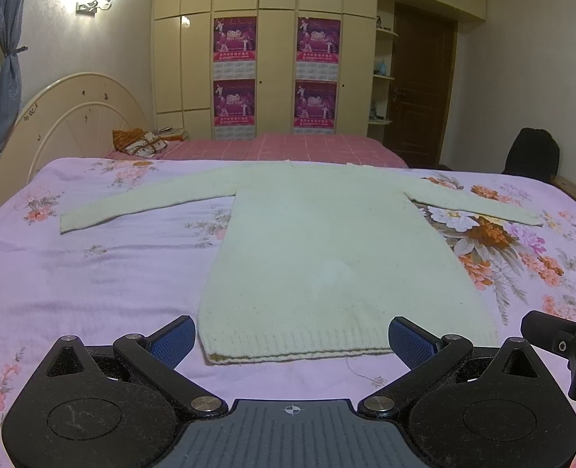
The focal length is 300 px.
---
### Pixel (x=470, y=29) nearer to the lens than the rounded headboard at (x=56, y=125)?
No.

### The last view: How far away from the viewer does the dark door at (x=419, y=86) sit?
3.038 meters.

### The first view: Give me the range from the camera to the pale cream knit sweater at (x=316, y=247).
0.430 meters.

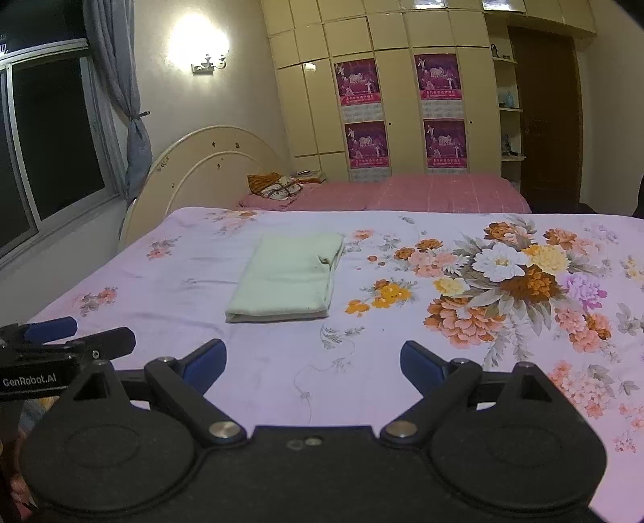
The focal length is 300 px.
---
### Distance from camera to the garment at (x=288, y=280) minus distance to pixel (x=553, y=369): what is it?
0.298 meters.

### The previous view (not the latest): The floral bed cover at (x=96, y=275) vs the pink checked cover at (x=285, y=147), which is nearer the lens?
The floral bed cover.

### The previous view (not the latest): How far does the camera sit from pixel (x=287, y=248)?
0.425 meters.

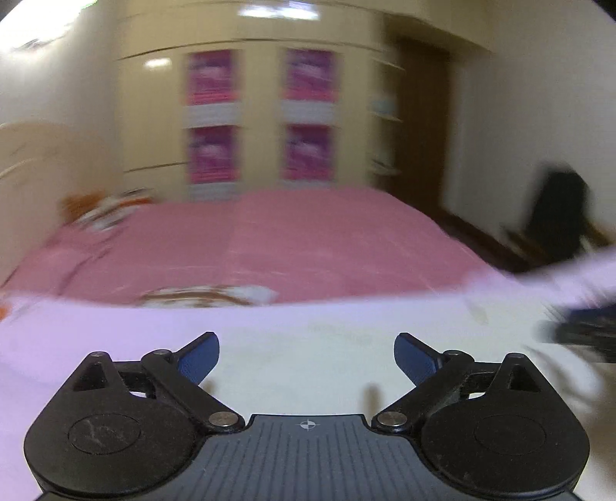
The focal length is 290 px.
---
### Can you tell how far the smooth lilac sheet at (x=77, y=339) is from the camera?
0.237 meters.

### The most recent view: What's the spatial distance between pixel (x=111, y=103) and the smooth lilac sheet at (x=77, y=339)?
2.431 meters.

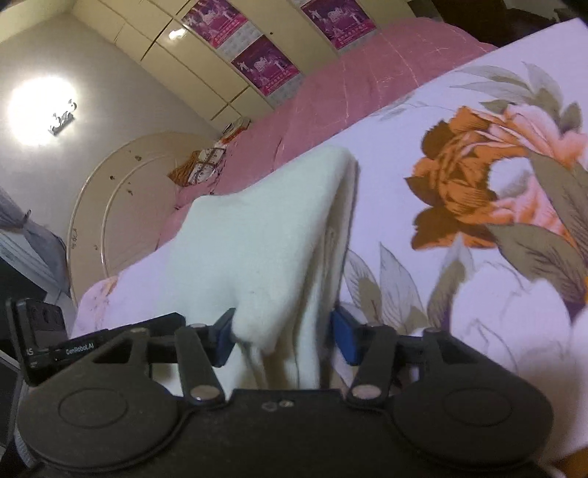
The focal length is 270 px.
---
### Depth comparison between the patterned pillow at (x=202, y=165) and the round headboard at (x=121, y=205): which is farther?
The patterned pillow.

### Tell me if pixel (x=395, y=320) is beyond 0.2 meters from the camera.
No.

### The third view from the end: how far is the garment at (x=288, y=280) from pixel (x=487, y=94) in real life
2.776 meters.

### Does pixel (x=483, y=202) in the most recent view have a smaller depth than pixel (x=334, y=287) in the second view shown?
Yes.

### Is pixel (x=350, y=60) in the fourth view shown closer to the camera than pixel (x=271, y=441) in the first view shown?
No.

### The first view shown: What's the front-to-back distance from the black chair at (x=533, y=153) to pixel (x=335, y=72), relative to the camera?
0.711 meters.

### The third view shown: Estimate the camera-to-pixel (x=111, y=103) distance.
1.670 meters.

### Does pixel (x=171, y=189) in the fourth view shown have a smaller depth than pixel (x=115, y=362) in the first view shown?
No.

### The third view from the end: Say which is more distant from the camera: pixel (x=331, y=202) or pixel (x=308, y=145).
Pixel (x=308, y=145).

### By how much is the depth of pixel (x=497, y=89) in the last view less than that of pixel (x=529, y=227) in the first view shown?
0.385 meters.

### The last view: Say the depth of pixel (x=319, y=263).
0.144 meters.

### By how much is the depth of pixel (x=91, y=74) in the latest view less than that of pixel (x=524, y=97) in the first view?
0.469 meters.

